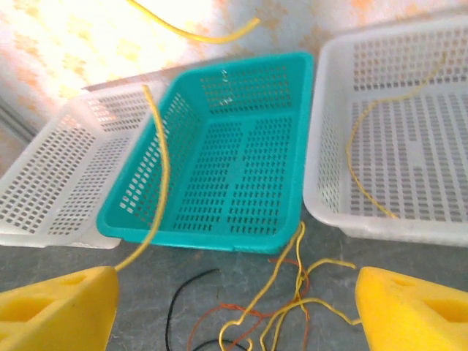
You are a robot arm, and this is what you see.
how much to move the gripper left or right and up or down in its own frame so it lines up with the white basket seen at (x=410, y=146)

right by 252 mm, then down by 73 mm

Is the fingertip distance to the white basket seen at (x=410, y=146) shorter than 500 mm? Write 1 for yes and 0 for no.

1

